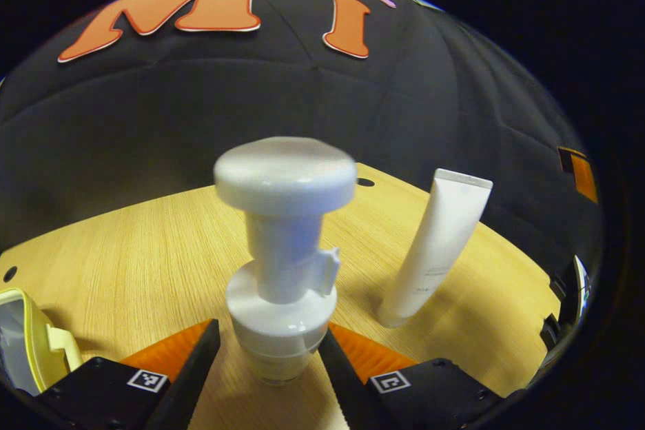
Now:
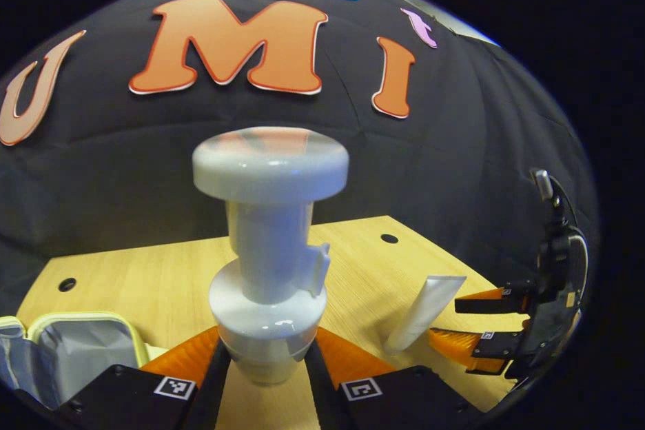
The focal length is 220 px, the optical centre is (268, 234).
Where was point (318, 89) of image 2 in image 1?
[256, 26]
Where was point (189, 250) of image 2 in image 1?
[124, 217]
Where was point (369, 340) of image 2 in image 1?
[354, 305]
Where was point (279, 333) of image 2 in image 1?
moved
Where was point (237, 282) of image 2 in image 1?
moved
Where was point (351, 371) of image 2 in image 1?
on the gripper
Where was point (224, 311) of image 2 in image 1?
moved
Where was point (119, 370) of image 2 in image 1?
on the gripper
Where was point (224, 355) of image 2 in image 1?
on the gripper
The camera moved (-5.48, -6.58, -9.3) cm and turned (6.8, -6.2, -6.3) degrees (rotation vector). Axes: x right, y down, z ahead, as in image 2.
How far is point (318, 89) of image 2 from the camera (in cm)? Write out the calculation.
In image 1: (256, 26)
Lens distortion: too large to triangulate
Depth ≈ 37.6 cm
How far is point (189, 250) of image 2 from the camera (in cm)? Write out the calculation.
In image 1: (124, 217)
Lens distortion: too large to triangulate
Depth ≈ 50.3 cm
